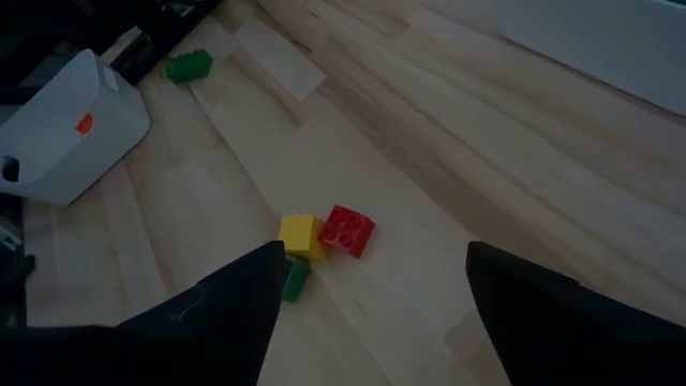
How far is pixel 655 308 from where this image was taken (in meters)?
0.194

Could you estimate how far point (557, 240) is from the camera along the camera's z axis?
0.746 feet

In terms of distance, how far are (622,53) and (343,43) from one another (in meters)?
0.260

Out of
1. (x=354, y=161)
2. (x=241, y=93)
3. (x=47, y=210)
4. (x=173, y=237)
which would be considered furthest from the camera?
(x=47, y=210)

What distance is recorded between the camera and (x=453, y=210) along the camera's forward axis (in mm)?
263

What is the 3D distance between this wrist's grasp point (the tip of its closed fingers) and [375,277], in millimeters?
165

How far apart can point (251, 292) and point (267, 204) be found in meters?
0.271

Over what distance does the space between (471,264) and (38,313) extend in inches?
21.34

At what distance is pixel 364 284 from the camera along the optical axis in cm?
26.9

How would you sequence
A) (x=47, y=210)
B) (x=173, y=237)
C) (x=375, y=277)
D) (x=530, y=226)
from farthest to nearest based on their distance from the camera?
(x=47, y=210), (x=173, y=237), (x=375, y=277), (x=530, y=226)

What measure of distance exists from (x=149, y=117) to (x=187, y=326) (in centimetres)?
52.8

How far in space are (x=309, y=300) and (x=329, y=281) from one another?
0.023 metres

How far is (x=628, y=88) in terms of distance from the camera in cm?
24.1

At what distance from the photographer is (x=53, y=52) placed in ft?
2.563

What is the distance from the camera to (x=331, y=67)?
38.3cm

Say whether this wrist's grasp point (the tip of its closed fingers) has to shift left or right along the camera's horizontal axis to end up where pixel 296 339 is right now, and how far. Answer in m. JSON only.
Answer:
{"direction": "left", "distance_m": 0.051}

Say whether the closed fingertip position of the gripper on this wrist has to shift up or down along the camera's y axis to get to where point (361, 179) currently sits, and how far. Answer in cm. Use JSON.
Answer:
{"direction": "up", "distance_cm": 3.2}

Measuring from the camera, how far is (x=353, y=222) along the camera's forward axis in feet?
0.892

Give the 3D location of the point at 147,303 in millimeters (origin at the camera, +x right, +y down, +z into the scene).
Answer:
(-206, 113, 355)

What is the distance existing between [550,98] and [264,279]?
273mm

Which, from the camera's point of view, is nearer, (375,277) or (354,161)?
(375,277)

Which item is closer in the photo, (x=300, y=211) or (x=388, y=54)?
(x=300, y=211)

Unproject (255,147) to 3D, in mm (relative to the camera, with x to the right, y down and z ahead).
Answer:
(-101, -52, 382)

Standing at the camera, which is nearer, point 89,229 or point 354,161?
point 354,161

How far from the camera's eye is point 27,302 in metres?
0.443

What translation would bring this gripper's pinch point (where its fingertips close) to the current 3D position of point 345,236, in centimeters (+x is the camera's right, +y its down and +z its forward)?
(-1.2, 1.4, 16.0)

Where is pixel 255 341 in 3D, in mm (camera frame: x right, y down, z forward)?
(-22, 35, 82)
